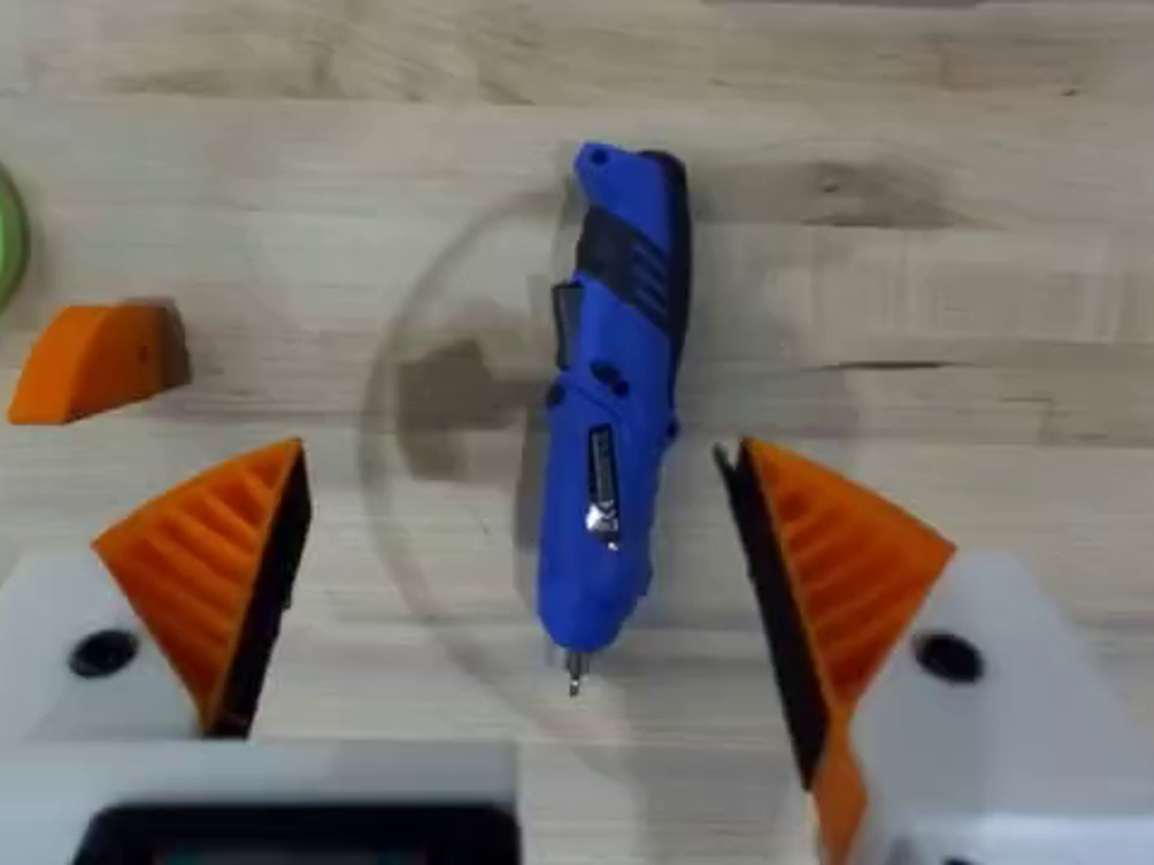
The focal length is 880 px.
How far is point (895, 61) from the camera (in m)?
0.363
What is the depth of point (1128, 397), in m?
0.382
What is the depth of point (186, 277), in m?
0.375
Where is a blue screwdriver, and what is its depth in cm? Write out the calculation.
Position in the image: (607, 412)
Opposite edges: (549, 414), (675, 426)
Size in the image = sqrt((675 - 549)**2 + (426 - 414)**2) = 127 px
Physical size ~ 5.1 cm
Depth = focal length * physical size / size in the image = 880 * 5.1 / 127 = 35.3 cm
